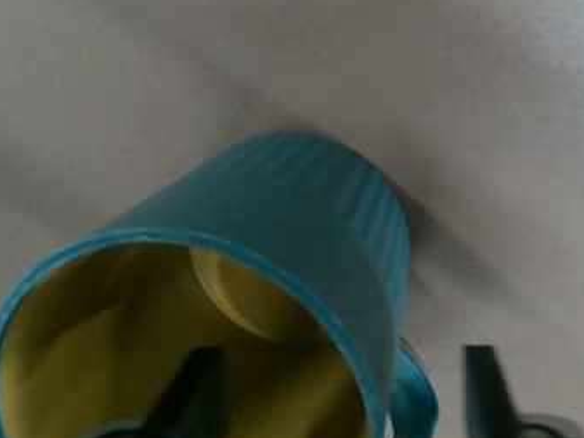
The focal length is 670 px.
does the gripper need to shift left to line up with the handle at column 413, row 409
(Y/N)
N
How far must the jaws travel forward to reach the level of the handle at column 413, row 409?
Around 3.9 cm to go.
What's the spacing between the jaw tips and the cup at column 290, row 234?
4.6 cm away.
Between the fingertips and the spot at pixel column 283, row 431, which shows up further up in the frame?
The fingertips are further up in the frame.
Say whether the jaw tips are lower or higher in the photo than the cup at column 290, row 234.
The jaw tips are lower in the photo.
